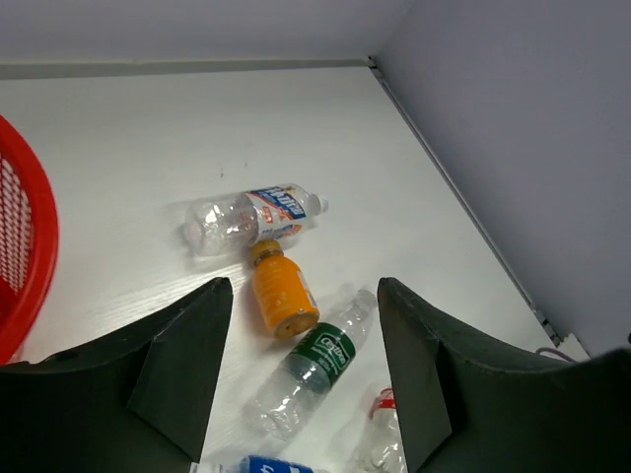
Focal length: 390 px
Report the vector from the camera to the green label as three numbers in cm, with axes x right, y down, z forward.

(0.8, 11.6, 43.5)

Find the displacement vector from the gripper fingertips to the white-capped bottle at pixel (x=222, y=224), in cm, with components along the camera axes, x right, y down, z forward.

(-11.1, -3.8, 31.9)

